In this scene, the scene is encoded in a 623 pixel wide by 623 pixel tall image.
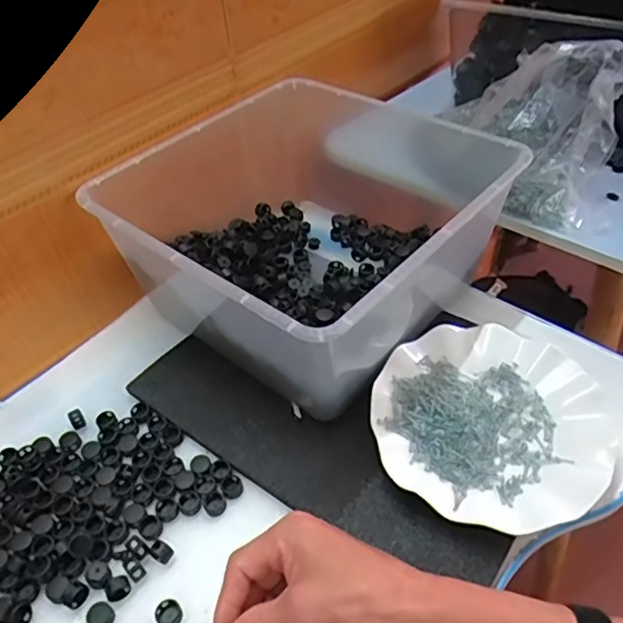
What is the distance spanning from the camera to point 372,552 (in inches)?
14.07

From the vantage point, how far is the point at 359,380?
1.566 feet

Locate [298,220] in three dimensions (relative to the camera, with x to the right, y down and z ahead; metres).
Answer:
(-0.016, -0.109, 0.695)

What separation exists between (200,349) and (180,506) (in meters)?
0.157

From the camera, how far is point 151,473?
47.5 cm

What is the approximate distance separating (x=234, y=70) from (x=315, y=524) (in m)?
0.460

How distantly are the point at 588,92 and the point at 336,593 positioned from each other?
50.1cm

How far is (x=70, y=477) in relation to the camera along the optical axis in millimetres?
476

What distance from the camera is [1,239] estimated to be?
493 millimetres

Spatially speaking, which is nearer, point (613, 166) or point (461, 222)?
point (461, 222)

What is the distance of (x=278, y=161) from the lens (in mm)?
704

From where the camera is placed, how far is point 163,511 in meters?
0.453

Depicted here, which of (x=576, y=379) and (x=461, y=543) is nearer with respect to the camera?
(x=461, y=543)

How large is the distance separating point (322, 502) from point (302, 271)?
0.847 feet

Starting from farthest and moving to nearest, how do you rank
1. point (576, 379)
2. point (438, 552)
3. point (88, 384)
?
point (88, 384) > point (576, 379) > point (438, 552)

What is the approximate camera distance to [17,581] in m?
0.417

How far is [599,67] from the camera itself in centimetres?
53.4

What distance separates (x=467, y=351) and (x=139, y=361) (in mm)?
310

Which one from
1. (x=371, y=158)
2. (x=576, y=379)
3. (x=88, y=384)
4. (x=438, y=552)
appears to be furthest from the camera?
(x=371, y=158)

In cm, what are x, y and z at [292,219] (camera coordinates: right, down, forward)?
(-2.2, -11.0, 69.8)

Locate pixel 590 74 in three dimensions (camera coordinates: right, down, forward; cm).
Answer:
(25.9, -22.0, 54.1)

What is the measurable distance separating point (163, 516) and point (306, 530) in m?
0.144

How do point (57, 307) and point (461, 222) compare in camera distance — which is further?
point (57, 307)
